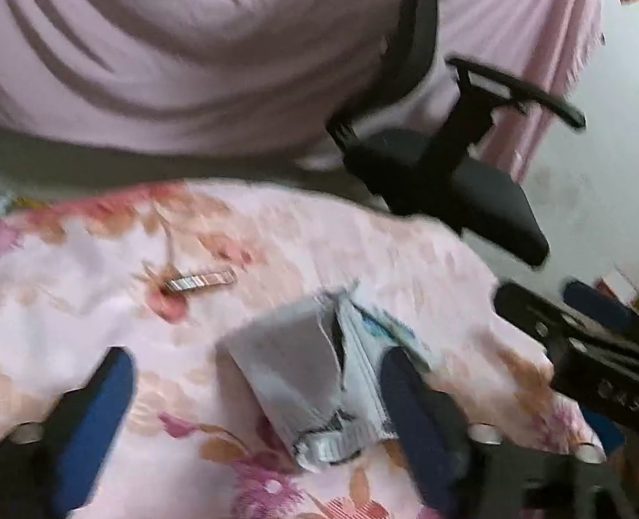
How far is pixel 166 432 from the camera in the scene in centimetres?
13.4

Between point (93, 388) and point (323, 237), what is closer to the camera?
point (93, 388)

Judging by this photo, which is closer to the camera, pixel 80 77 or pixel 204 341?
pixel 204 341

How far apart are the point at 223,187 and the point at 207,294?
113 mm

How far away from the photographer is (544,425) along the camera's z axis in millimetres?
214

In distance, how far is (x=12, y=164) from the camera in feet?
2.88

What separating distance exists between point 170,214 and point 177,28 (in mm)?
752

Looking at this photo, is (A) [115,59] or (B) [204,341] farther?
(A) [115,59]

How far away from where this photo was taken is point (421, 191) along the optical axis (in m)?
0.61

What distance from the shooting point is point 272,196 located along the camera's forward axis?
0.31 metres

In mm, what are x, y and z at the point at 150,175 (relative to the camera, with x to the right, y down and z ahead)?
(-467, -237, 1029)

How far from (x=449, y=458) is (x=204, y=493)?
9.3 centimetres

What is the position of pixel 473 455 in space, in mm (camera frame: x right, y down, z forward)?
(34, 40, 72)

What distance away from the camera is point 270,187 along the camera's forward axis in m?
0.32

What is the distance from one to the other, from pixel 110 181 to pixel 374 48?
0.81 meters

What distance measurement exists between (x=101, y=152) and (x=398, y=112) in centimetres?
83.3

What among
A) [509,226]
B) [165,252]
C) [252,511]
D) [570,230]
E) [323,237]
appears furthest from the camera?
[570,230]

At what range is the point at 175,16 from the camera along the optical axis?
74.9cm

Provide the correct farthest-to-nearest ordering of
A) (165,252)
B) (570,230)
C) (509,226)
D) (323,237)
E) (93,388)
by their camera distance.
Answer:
(570,230) → (509,226) → (323,237) → (165,252) → (93,388)

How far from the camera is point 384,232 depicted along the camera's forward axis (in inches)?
12.82

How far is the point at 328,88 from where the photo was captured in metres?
0.96

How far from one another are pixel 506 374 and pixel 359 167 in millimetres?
510

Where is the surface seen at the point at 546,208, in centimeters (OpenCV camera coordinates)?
(96.4, -20.1, 147.9)
